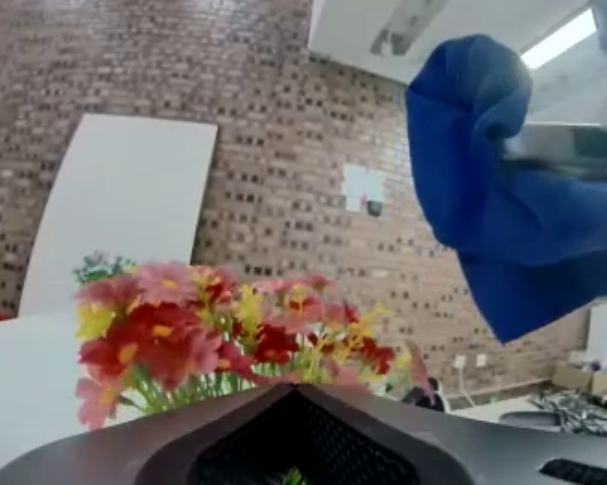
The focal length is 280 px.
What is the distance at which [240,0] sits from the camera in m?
1.715

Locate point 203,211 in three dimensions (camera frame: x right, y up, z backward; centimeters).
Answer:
(-57.7, 18.5, -155.2)

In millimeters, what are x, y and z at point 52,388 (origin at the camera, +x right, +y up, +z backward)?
(-1217, -713, -968)

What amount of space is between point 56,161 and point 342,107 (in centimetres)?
190.8

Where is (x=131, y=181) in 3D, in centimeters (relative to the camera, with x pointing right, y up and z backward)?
(-93.3, 33.8, -135.2)

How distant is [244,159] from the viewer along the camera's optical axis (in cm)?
163.2

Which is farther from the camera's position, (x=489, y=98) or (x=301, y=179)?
(x=301, y=179)

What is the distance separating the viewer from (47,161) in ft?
4.336

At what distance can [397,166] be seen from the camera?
188.0 centimetres

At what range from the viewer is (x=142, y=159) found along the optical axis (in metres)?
1.395

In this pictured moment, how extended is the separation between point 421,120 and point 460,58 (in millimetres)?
42

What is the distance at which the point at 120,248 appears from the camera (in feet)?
4.126

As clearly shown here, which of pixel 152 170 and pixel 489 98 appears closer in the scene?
pixel 489 98

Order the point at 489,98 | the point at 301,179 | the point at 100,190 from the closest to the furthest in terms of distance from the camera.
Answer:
the point at 489,98 → the point at 100,190 → the point at 301,179

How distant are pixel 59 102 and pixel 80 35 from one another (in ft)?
1.927

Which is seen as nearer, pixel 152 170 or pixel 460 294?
pixel 152 170

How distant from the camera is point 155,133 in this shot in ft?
4.759

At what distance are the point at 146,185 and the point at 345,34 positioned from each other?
1.582m

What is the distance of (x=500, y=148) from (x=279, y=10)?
2.419 metres

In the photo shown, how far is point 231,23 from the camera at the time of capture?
168.3cm

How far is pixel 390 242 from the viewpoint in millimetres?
1827

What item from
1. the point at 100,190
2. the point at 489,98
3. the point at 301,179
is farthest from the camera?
the point at 301,179

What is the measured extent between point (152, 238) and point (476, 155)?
1461mm
